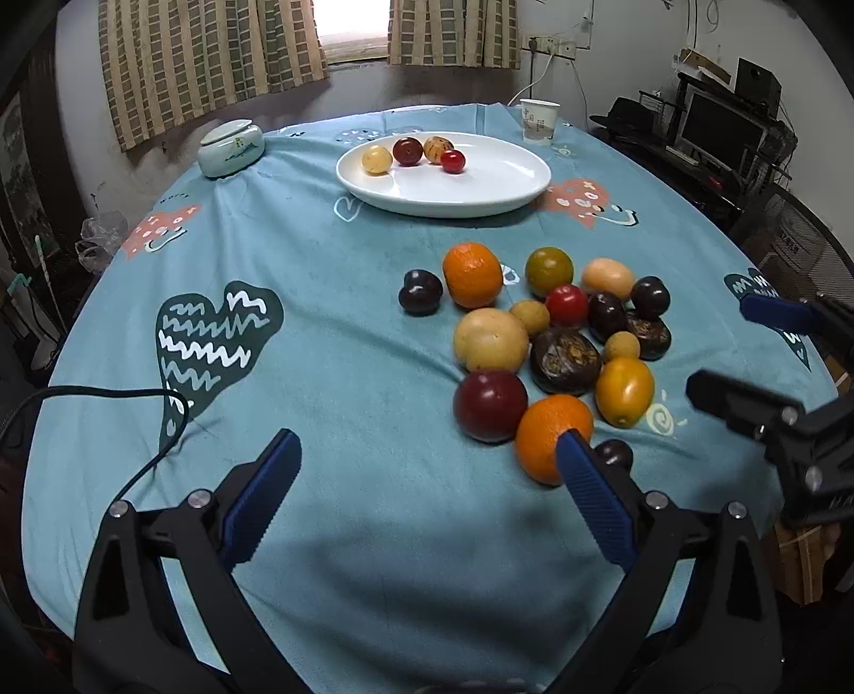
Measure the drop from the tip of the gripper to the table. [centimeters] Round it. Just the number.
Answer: 4
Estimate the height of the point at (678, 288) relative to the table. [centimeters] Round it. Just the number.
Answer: 0
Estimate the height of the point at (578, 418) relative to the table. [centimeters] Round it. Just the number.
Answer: 4
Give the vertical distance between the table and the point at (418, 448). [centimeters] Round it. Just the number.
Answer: 0
